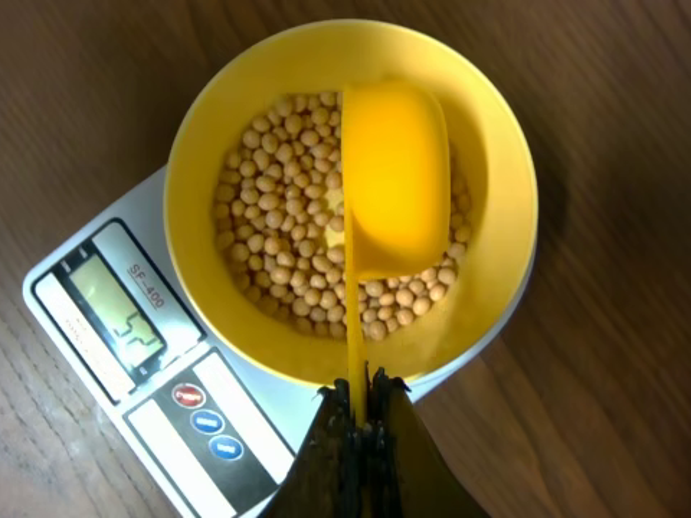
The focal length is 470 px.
the scale at pixel <205, 422> observed depth (cm): 21
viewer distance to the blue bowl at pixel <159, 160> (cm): Not visible.
the spot at pixel <674, 271> ↔ the spot at pixel <87, 111> distance (cm): 31
3D dist the spot at pixel <167, 137> to the spot at pixel <160, 492> (cm): 17
bowl (x, y): <186, 173>
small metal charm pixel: Not visible.
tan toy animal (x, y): Not in frame.
